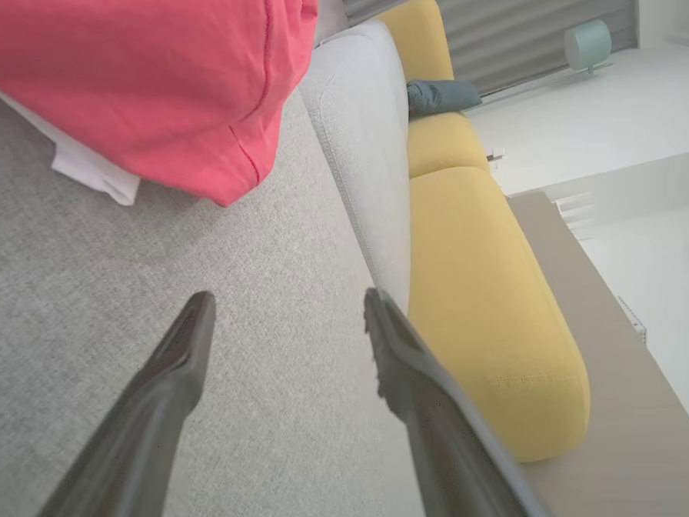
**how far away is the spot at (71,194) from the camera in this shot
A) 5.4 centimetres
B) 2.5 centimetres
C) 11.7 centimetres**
C

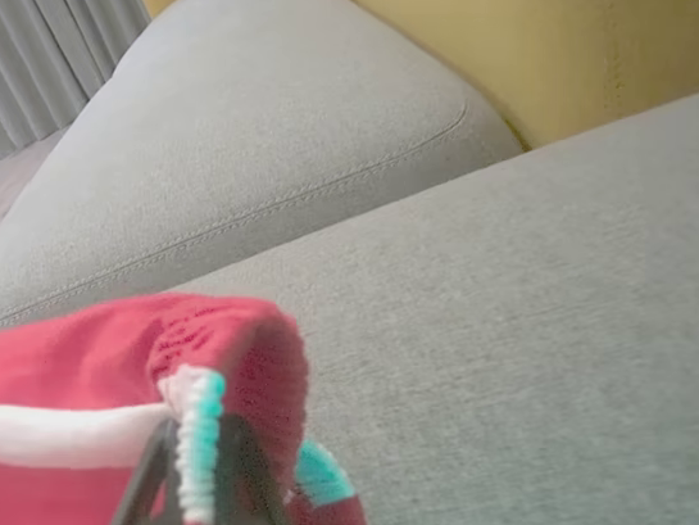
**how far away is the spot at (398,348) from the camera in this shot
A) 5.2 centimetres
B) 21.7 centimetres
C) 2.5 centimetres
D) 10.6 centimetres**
B

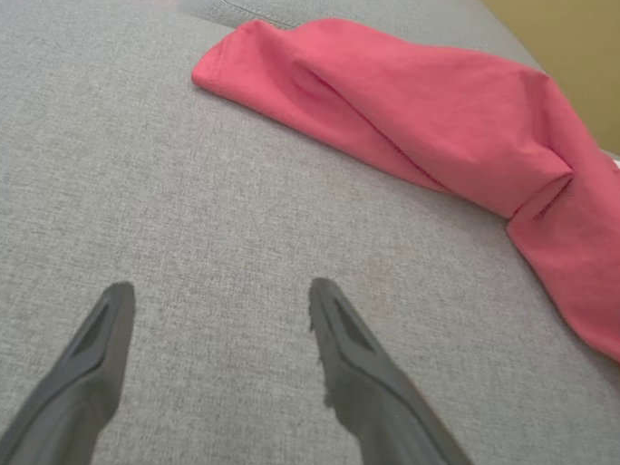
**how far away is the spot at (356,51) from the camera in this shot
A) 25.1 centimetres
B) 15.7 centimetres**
A

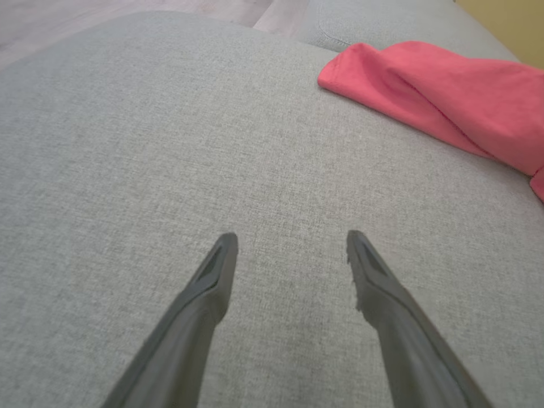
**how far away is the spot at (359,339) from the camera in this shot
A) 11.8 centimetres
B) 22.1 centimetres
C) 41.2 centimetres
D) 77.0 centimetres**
A

